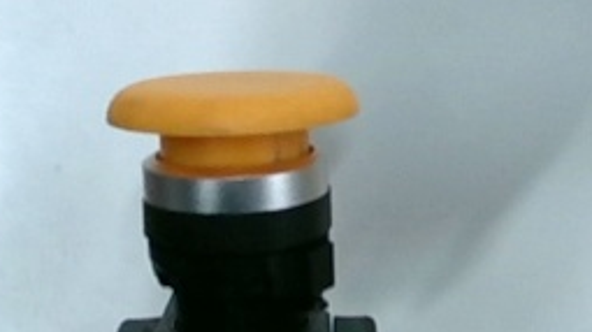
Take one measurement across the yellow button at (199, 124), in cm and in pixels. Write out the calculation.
Physical size ≈ 3.3 cm
Edge pixels: (112, 124), (326, 124)
Size in the image = 326 − 112 = 214 px
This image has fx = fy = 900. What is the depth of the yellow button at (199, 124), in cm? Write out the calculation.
Depth = focal length × physical size ÷ size in the image = 900 × 3.3 ÷ 214 = 13.9 cm
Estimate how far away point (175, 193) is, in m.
0.133
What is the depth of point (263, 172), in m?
0.134
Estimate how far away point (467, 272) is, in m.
0.259
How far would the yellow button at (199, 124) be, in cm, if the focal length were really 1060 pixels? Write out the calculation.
Depth = focal length × physical size ÷ size in the image = 1060 × 3.3 ÷ 214 = 16.3 cm
